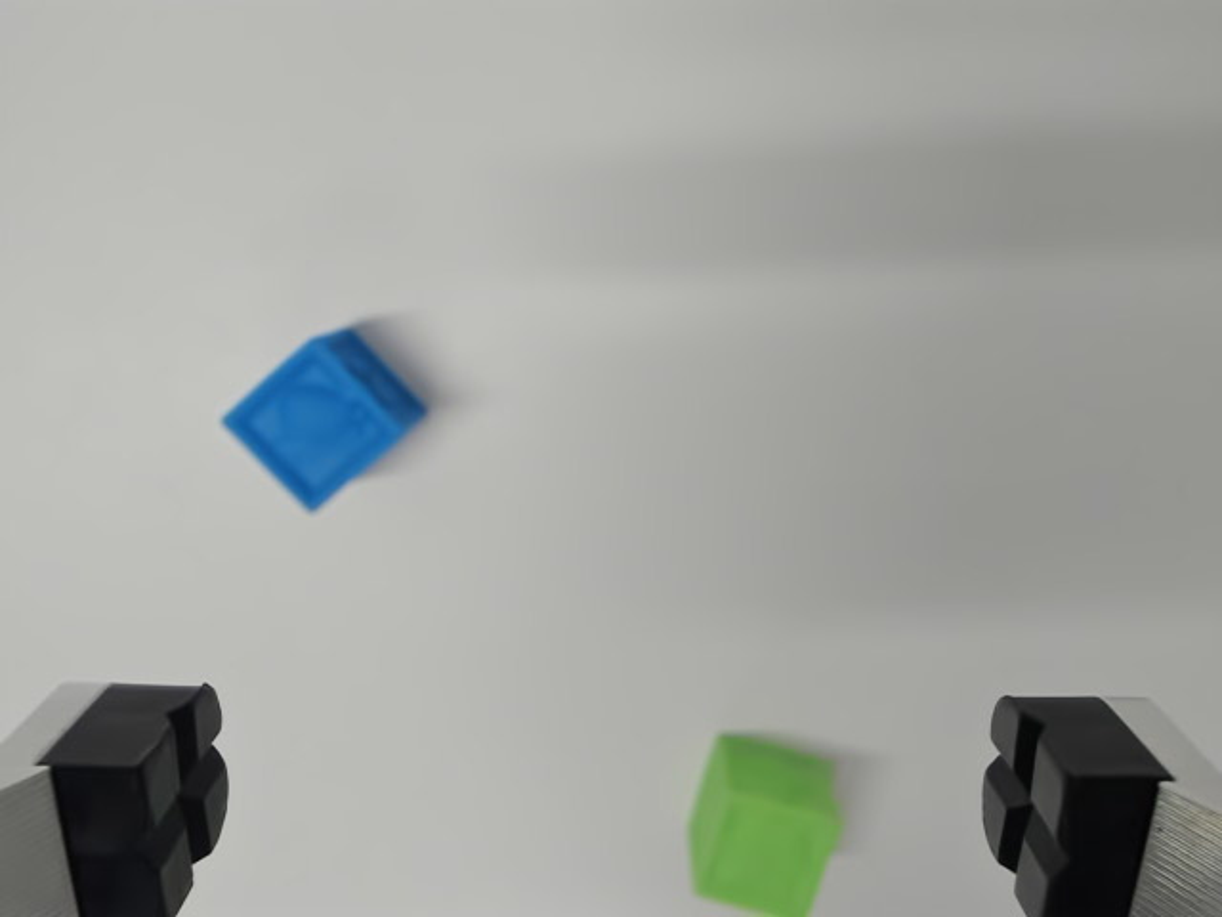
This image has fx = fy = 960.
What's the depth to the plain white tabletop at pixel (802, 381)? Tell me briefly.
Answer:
About 44.7 centimetres from the camera.
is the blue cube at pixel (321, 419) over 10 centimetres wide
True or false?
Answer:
false
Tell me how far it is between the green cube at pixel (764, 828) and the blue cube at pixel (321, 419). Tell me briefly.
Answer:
Straight line: 26.4 centimetres.
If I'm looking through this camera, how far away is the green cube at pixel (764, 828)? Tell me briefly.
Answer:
43.4 centimetres or so.
